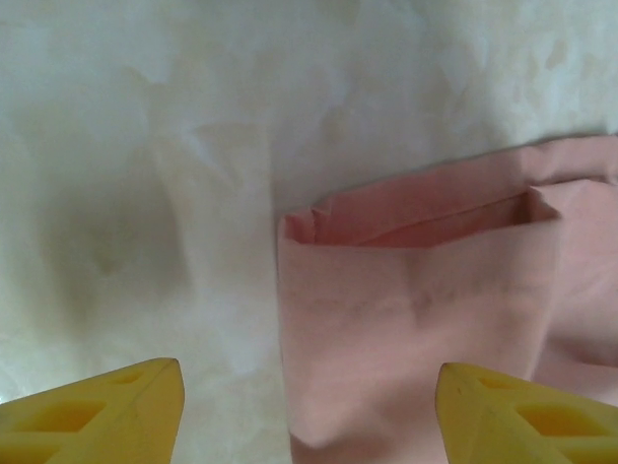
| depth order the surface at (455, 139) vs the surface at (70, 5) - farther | surface at (455, 139) |
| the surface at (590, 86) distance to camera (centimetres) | 17.7 |
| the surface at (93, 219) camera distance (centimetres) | 9.8 |
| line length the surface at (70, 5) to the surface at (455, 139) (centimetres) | 12.4 |
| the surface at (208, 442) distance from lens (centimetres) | 13.2 |
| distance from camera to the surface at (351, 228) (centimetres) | 13.4 |
